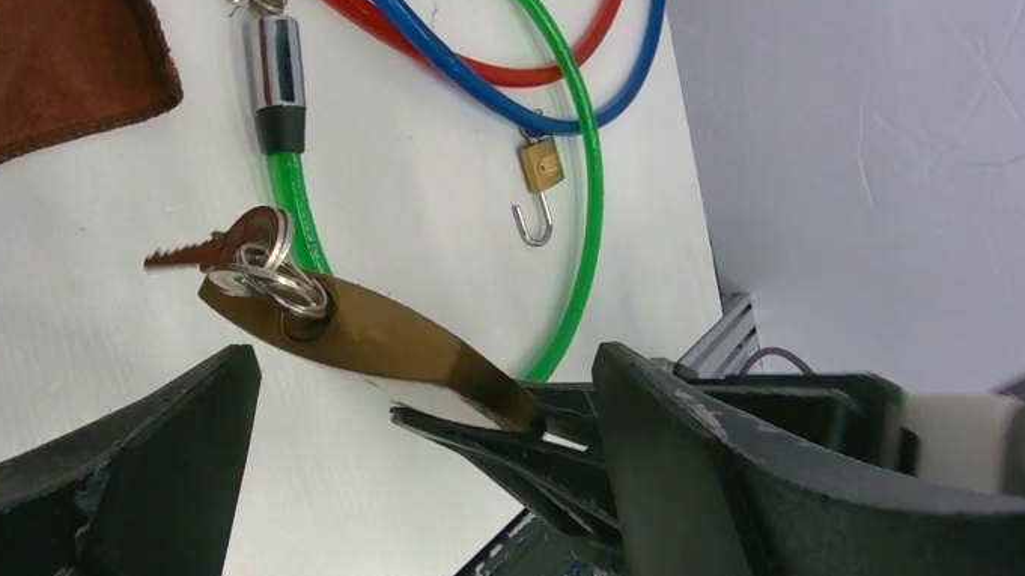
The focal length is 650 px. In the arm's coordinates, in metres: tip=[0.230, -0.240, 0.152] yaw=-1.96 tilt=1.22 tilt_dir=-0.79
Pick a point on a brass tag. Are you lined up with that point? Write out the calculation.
Brass tag: pixel (389, 342)
Spot straight below the gripper: (154, 367)
Error right in the picture ~ -0.009 m, ignoring height (the point only appears right of the landing spot because of the viewpoint)
Error up in the picture ~ 0.003 m
Picture right, in the arm's axes = (cos(yaw), sin(yaw)) = (cos(-1.96), sin(-1.96)) = (-0.379, -0.925)
Picture up, in the arm's axes = (-sin(yaw), cos(yaw)) = (0.925, -0.379)
Move = error right * picture right + error up * picture up = -0.009 * (-0.379, -0.925) + 0.003 * (0.925, -0.379) = (0.006, 0.007) m
Target = tip + move = (0.230, -0.240) + (0.006, 0.007) = (0.236, -0.233) m
Length of the move = sqrt(0.006**2 + 0.007**2) = 0.009 m
Lined up (within 0.02 m)? 0.009 < 0.02, so yes
